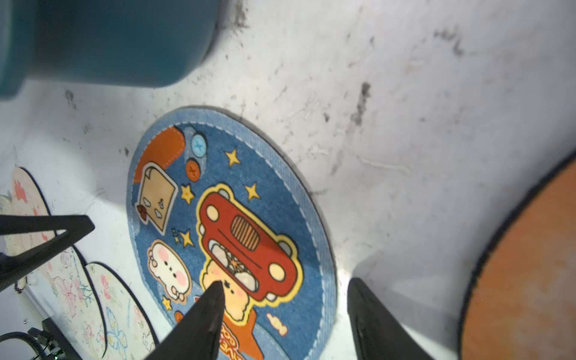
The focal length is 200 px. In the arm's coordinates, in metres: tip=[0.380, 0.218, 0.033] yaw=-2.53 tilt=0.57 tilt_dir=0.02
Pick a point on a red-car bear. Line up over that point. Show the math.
Red-car bear: at (230, 237)
Spot straight below the gripper: (299, 272)
Gap right in the image ≈ -0.047 m
Gap up in the image ≈ 0.010 m
Image right, in the arm's axes = (cos(yaw), sin(yaw)) = (cos(-2.53), sin(-2.53)) = (-0.819, -0.574)
Image up, in the arm's axes = (-sin(yaw), cos(yaw)) = (0.574, -0.819)
Move = gap right × image right + gap up × image up = -0.047 × (-0.819, -0.574) + 0.010 × (0.574, -0.819) = (0.044, 0.019) m
New position = tip + move = (0.380, 0.218) + (0.044, 0.019) = (0.424, 0.237) m
Distance to move = √(0.044² + 0.019²) = 0.048 m
Already lined up (within 0.02 m)? 0.048 ≥ 0.02, so no
